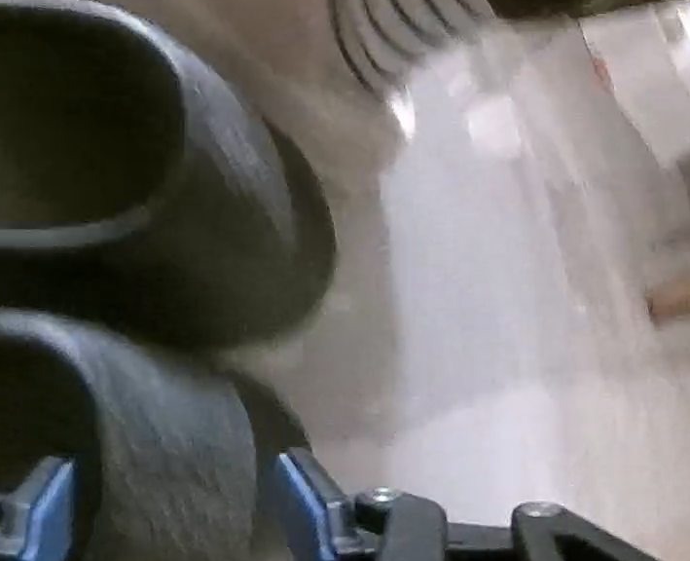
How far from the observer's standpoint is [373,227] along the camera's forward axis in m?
0.38

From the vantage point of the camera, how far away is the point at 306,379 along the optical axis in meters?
0.30

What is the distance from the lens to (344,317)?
0.33 m

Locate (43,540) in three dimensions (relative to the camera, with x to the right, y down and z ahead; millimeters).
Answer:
(-43, 38, 95)

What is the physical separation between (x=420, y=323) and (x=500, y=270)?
0.14 m

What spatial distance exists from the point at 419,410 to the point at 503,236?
203mm

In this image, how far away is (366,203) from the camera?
0.38m

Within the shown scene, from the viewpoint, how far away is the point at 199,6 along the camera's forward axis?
27.9 cm

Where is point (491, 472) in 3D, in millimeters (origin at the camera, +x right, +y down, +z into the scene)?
(90, 112, 417)

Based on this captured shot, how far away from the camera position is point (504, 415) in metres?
0.45

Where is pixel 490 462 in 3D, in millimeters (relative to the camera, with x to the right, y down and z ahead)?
(90, 106, 419)

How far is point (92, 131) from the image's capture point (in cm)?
21.3

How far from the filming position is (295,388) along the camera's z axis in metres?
0.29

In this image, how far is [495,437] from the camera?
0.43 metres
